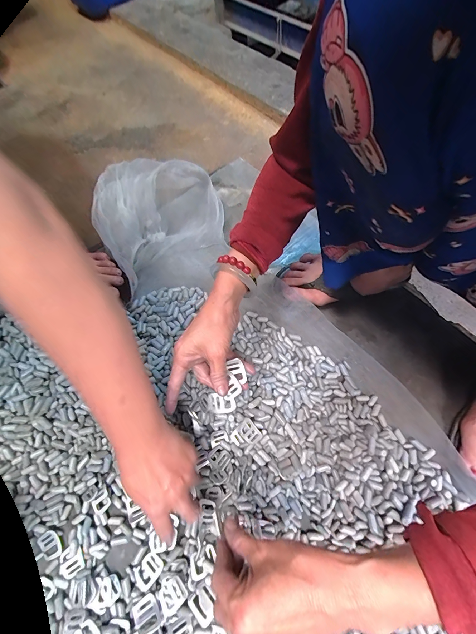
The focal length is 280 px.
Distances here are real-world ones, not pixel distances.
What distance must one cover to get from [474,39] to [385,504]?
423 millimetres

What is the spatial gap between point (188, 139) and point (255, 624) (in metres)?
1.114

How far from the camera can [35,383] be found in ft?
1.333

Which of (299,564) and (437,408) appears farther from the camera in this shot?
(437,408)

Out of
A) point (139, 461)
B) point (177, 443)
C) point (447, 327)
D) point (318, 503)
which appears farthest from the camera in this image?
point (447, 327)

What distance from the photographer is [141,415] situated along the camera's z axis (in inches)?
10.80

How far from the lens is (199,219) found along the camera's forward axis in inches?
22.39

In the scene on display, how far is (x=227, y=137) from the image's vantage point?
0.922 metres

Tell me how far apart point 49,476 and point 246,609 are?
1.062 ft

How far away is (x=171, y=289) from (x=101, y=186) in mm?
217

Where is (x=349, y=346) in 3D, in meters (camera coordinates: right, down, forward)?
(0.177, 0.047, 0.450)

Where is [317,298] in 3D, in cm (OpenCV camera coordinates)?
(13.2, -3.0, 46.6)

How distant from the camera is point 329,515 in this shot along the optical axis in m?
0.363

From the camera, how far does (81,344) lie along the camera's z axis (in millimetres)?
229

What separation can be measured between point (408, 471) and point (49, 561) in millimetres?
475

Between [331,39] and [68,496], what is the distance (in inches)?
20.65

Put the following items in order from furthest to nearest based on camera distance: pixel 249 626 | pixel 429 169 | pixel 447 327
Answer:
pixel 447 327, pixel 249 626, pixel 429 169

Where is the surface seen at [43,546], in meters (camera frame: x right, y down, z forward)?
(-0.249, 0.294, 0.361)

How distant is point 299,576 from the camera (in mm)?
202

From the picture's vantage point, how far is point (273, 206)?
32.9 centimetres

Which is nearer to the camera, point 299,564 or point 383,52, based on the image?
point 383,52

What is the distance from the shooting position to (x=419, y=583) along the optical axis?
0.602ft
